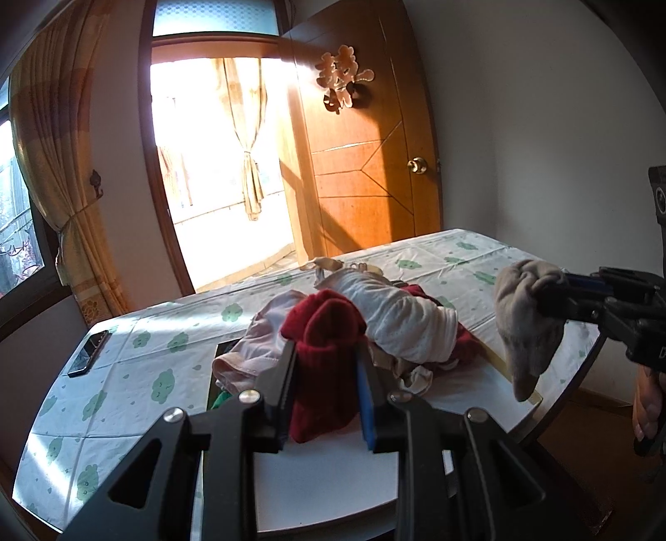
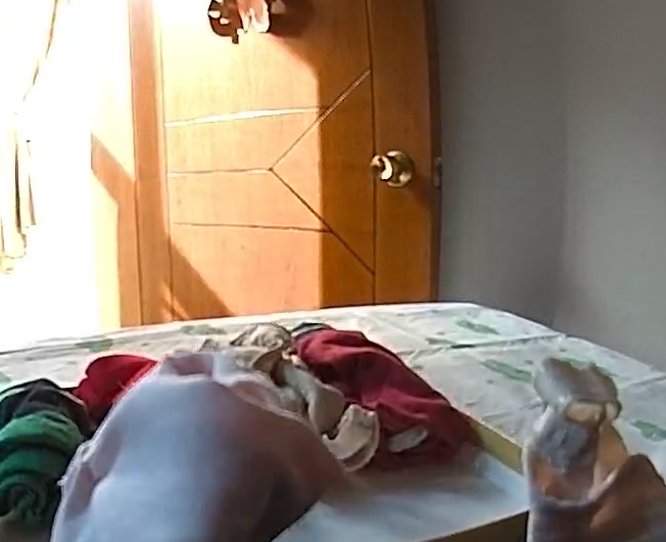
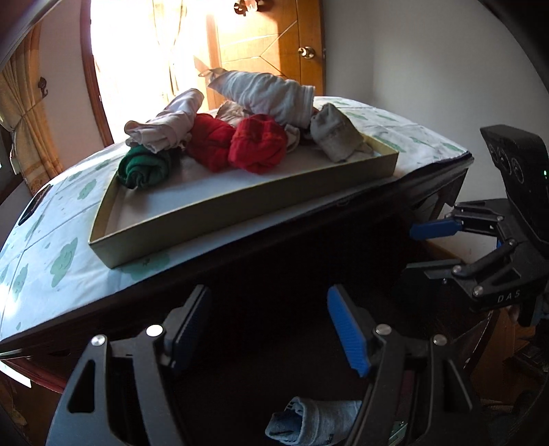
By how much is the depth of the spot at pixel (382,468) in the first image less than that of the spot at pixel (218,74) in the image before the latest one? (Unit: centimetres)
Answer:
115.4 cm
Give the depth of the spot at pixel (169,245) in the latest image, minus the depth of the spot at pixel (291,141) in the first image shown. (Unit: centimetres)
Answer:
-113.1 cm
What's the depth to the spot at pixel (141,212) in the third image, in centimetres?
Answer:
18.1 cm
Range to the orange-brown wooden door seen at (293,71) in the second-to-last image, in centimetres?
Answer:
122.8 cm
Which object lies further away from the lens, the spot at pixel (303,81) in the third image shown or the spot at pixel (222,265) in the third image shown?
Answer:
the spot at pixel (303,81) in the third image shown
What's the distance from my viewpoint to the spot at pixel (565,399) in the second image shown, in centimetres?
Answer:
14.0 cm
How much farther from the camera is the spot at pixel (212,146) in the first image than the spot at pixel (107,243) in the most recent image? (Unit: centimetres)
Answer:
219.2 cm
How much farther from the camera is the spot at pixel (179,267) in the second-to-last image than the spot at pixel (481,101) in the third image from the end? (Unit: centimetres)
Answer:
85.4 cm
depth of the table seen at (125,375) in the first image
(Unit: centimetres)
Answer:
31.0 cm
